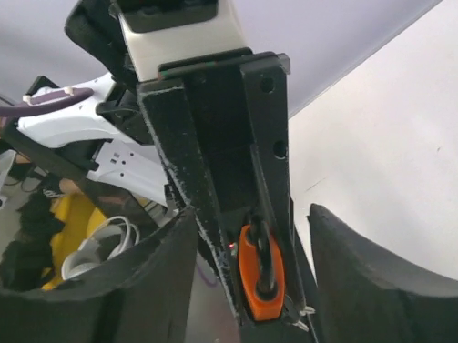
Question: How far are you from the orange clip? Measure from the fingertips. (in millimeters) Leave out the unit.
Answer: 50

